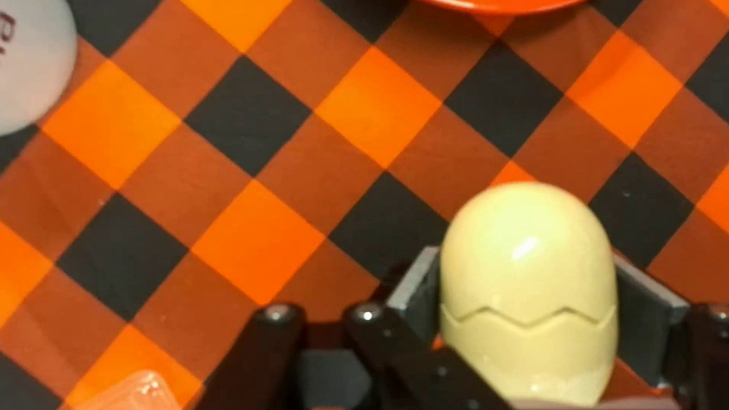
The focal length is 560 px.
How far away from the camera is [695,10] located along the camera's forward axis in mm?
260

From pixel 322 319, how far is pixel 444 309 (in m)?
0.113

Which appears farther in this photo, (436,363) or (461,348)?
(461,348)

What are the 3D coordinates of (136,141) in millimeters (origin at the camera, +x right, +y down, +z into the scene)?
(-100, -28, 257)

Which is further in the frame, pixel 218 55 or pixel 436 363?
pixel 218 55

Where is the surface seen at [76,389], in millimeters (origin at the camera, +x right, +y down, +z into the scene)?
(-123, 79, 250)

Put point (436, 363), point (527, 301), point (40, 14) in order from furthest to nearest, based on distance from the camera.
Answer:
point (40, 14) > point (527, 301) > point (436, 363)

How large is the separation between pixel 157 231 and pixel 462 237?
0.160 m

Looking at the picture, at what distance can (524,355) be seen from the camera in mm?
134

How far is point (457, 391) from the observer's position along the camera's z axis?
0.297 feet

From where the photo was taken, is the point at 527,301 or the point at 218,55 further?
the point at 218,55

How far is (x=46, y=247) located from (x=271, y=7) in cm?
14.4

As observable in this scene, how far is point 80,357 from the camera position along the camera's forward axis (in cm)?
25.1

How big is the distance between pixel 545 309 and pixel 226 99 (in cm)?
17.9

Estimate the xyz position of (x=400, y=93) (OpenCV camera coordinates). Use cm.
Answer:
(1.7, -5.1, 25.8)

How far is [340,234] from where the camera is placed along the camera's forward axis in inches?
10.05

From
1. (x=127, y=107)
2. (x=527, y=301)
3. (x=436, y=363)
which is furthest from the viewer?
(x=127, y=107)

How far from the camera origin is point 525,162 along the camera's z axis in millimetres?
257

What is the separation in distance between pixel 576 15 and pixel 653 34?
0.038 meters

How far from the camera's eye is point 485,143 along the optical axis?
257 mm

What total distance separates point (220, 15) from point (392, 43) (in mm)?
78

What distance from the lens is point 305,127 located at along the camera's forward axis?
0.258m

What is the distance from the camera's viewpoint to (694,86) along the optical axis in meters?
0.258
